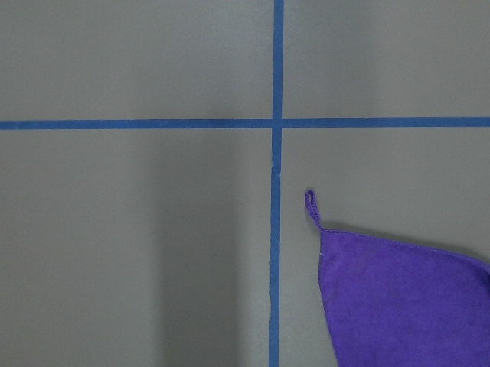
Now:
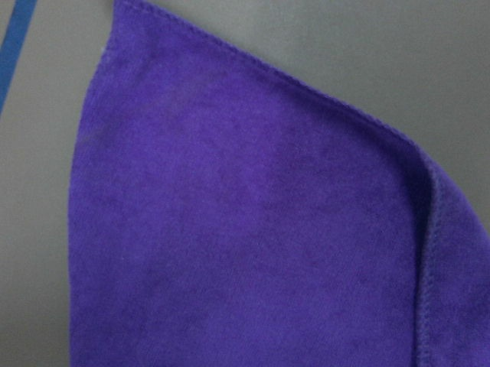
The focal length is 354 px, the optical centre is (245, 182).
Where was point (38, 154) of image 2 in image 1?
[303, 306]
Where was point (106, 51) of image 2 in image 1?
[322, 254]
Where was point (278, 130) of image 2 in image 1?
[410, 266]
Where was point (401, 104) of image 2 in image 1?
[464, 238]
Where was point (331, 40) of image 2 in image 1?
[422, 218]
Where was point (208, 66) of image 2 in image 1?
[369, 246]
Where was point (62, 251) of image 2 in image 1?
[327, 348]
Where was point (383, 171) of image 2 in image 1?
[465, 272]
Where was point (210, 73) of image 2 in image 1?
[370, 249]
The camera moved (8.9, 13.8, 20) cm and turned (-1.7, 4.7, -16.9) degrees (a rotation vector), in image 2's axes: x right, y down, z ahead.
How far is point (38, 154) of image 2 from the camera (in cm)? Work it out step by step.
Match in image 1: (303, 306)
Lens distortion: small
With the camera's turn undone = (303, 306) rotated by (1.7, -4.7, 16.9) degrees = (237, 301)
Shift in x = 237 - 38 = 199 px
Pixels from centre = 237 - 245 = -8 px
Depth = (focal length * move right - pixels from centre * move ahead) / shift = (354 * 8.9 - (-8) * 20) / 199 = (3150.6 - (-160)) / 199 = 3310.6 / 199 = 16.6 cm
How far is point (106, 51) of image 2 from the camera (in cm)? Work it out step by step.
Match in image 1: (322, 254)
Lens distortion: small
With the camera's turn undone = (322, 254) rotated by (1.7, -4.7, 16.9) degrees = (270, 257)
Shift in y = 257 - 51 = 206 px
Pixels from centre = 257 - 182 = 75 px
Depth = (focal length * move down - pixels from centre * move ahead) / shift = (354 * 13.8 - 75 * 20) / 206 = (4885.2 - 1500) / 206 = 3385.2 / 206 = 16.4 cm
